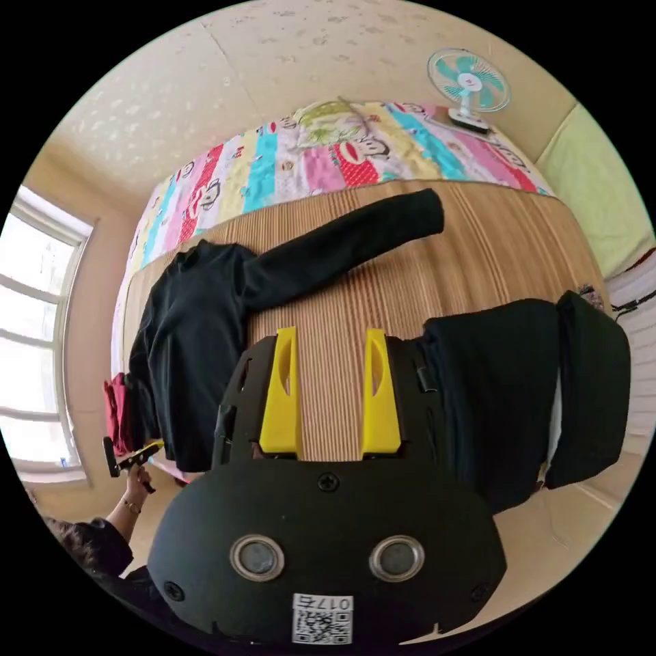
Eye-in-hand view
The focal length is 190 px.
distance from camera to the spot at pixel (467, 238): 38 centimeters
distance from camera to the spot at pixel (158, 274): 62 centimeters
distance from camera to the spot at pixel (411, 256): 41 centimeters
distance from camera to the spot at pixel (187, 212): 66 centimeters
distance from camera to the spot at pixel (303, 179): 54 centimeters
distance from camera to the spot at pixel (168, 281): 56 centimeters
